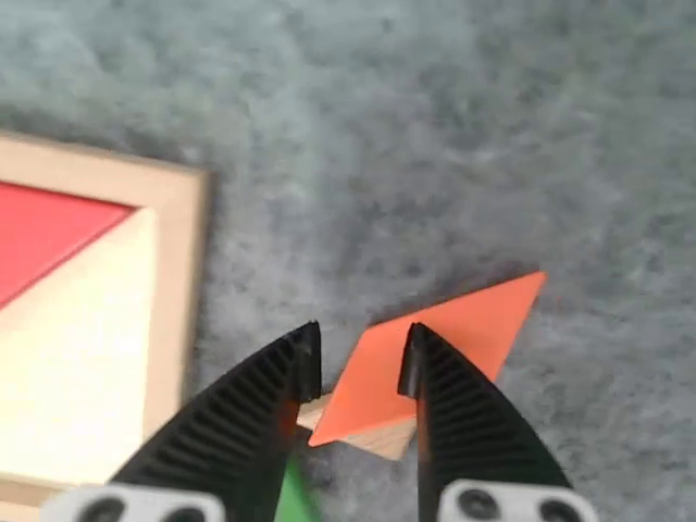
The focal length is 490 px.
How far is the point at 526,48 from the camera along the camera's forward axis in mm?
108

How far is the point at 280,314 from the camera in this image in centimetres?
13.8

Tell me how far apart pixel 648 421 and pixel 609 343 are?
0.032 metres

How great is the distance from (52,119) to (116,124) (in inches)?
0.61

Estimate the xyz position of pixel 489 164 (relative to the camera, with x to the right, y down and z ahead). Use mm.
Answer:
(35, -22, 119)

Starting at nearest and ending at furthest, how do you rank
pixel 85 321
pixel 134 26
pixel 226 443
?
1. pixel 226 443
2. pixel 134 26
3. pixel 85 321

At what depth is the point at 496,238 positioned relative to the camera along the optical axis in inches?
4.96

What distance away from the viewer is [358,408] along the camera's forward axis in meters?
0.130

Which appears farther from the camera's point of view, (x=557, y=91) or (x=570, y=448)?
(x=570, y=448)

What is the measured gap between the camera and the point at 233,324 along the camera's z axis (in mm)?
140

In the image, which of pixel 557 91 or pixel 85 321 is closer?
pixel 557 91

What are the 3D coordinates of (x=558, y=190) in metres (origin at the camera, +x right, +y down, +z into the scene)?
(0.052, -0.016, 0.120)

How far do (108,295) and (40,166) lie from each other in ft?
0.121

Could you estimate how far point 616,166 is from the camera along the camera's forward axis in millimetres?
117

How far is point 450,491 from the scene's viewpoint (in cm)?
7.4

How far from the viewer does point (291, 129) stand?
4.62 inches

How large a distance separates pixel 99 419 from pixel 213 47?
11.3cm

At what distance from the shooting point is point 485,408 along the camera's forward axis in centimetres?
9.6

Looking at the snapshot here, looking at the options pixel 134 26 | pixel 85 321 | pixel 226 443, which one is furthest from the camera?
pixel 85 321

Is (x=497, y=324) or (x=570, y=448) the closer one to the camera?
(x=497, y=324)

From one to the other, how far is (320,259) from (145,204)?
45mm

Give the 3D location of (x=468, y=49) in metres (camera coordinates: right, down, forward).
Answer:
(0.028, -0.045, 0.109)

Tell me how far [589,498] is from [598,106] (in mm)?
123
